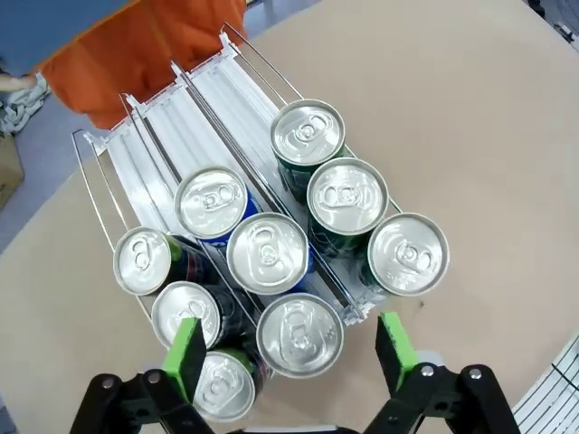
Compared with the blue-and-white cans @ (269, 254), which side edge of the frame is the lanes farther from, right or left? Answer: right
To shift a digital zoom from framing the green cans @ (344, 193) to framing the lanes, which horizontal direction must the view pan in the image, right or left? Answer: left
